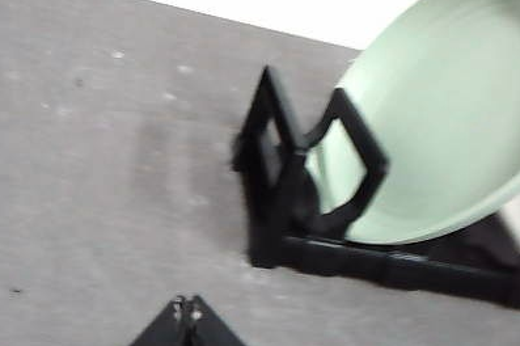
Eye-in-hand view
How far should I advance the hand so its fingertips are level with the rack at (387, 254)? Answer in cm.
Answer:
20.2 cm
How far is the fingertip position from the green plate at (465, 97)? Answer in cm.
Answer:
29.4 cm
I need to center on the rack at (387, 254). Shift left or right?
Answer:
right
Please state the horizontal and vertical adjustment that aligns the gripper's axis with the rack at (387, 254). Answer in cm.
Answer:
right 11.8 cm / down 8.4 cm
